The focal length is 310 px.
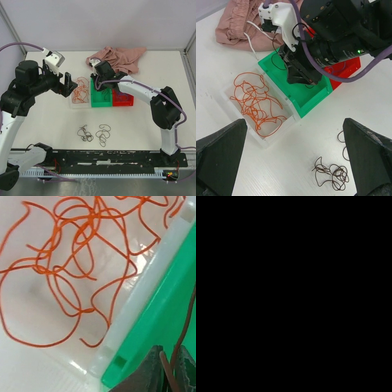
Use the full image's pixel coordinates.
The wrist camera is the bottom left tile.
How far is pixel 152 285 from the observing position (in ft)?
0.544

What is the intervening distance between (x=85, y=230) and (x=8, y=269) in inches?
2.55

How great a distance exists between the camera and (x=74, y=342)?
0.830 ft

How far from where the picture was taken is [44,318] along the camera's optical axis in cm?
27.0

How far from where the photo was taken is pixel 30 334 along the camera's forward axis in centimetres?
24.1

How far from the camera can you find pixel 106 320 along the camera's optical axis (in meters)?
0.257

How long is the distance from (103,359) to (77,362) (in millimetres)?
90

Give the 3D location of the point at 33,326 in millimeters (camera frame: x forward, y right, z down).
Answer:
(250, -47, 26)

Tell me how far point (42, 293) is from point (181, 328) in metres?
0.122

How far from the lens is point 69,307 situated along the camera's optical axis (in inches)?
10.61

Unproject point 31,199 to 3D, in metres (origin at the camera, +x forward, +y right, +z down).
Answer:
(0.225, -0.042, -0.063)

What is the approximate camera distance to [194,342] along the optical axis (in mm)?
230

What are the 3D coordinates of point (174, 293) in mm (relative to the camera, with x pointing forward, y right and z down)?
(161, 41, -1)

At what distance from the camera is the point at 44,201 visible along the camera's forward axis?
0.238m

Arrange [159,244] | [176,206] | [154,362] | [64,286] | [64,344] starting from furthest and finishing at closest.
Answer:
[64,286] > [64,344] > [176,206] > [159,244] > [154,362]

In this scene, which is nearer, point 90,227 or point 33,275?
point 90,227

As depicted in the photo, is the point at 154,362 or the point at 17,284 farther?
the point at 17,284

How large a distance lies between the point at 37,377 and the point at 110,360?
0.134 meters

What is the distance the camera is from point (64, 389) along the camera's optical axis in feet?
0.926

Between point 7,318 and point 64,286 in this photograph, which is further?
point 64,286

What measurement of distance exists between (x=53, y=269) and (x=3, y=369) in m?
0.111

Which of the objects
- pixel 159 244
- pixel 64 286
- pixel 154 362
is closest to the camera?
pixel 154 362

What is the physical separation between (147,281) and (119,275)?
3.31 inches
